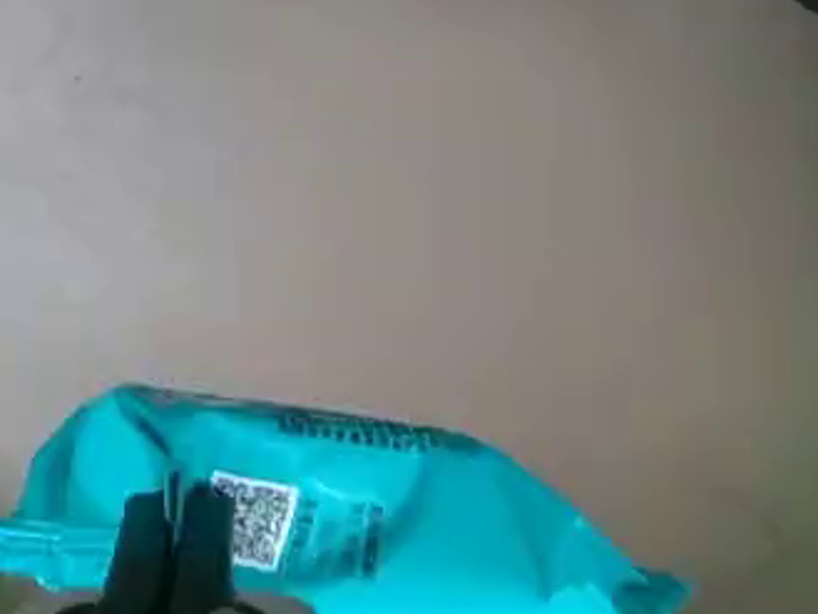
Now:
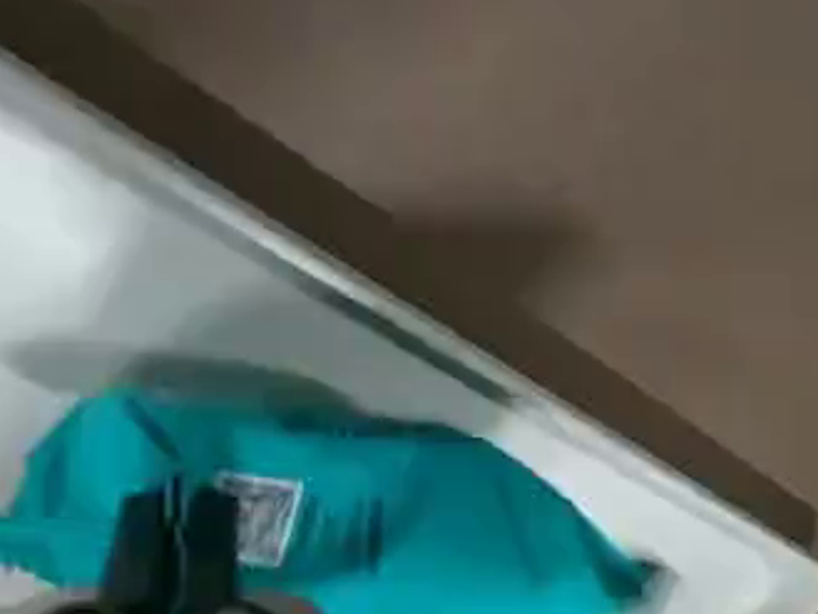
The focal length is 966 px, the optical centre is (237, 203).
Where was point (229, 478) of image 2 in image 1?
moved
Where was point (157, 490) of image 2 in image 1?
on the gripper
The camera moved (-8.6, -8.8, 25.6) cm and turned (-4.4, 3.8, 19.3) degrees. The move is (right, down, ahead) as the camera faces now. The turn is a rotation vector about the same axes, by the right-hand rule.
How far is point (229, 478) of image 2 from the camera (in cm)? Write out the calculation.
Same point in image 1: it moved, so can't triangulate
Depth by eye: about 16.2 cm
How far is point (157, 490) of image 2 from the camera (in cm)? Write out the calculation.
Same point in image 1: it moves with the camera, so can't triangulate
Depth by eye: about 14.8 cm
